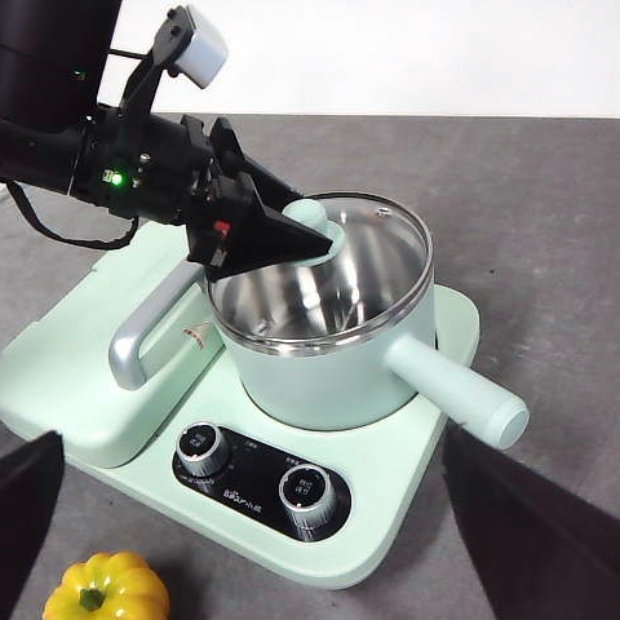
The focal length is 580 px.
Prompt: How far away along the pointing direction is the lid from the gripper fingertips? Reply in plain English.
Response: Counting only the direction the gripper points, the lid is ahead of the jaw tips by 295 mm.

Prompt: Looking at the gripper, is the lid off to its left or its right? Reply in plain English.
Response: Horizontally, the lid is offset from the gripper to the right.

